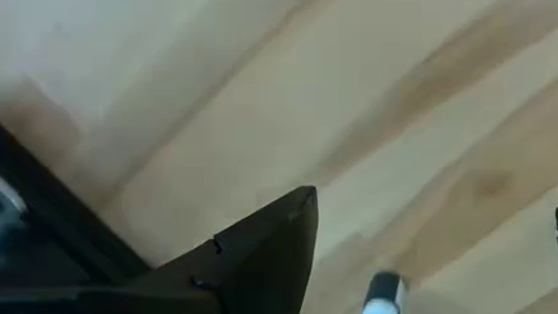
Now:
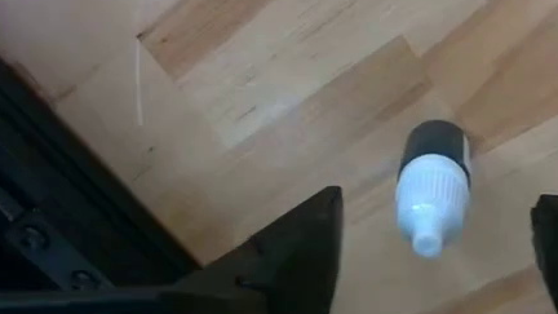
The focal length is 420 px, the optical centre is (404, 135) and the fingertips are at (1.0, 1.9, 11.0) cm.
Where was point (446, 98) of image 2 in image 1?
[387, 260]
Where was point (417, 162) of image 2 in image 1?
[371, 303]
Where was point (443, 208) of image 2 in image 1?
out of view
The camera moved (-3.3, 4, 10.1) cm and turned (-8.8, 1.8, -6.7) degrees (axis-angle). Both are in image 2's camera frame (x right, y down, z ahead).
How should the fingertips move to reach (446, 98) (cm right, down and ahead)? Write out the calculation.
In image 1: (387, 260)
Lens distortion: small
Corrected for the turn = (387, 260) rotated by (8.8, -1.8, 6.7) degrees = (364, 189)
Parallax in y = 189 - 98 = 91 px
Pixels from centre = 189 - 135 = 54 px
Depth = (focal length * move down - pixels from centre * move ahead) / parallax = (420 * 4 - 54 * 10.1) / 91 = (1680 - 545.4) / 91 = 1134.6 / 91 = 12.5 cm
Right of the camera = (x - centre x) * depth / focal length = (446 - 404) * 12.5 / 420 = 1.2 cm
Down from the camera = (y - centre y) * depth / focal length = (98 - 135) * 12.5 / 420 = -1.1 cm
From the fingertips = (right, down, depth) - fingertips = (1.2, -1.1, 12.5) - (1.0, 1.9, 11.0) = (0.2, -3.0, 1.5) cm
Between the fingers? no
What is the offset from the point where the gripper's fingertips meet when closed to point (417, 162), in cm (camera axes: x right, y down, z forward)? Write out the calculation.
In image 1: (371, 303)
Lens distortion: small
Corrected for the turn = (371, 303) rotated by (8.8, -1.8, 6.7) degrees = (345, 227)
Parallax in x = 345 - 417 = -72 px
Pixels from centre = 345 - 404 = -59 px
Depth = (focal length * move right - pixels from centre * move ahead) / parallax = (420 * (-3.3) - (-59) * 10.1) / (-72) = (-1386 - (-595.9)) / (-72) = -790.1 / (-72) = 11.0 cm
Right of the camera = (x - centre x) * depth / focal length = (417 - 404) * 11.0 / 420 = 0.3 cm
Down from the camera = (y - centre y) * depth / focal length = (162 - 135) * 11.0 / 420 = 0.7 cm
From the fingertips = (right, down, depth) - fingertips = (0.3, 0.7, 11.0) - (1.0, 1.9, 11.0) = (-0.7, -1.2, 0.0) cm
Between the fingers? maybe
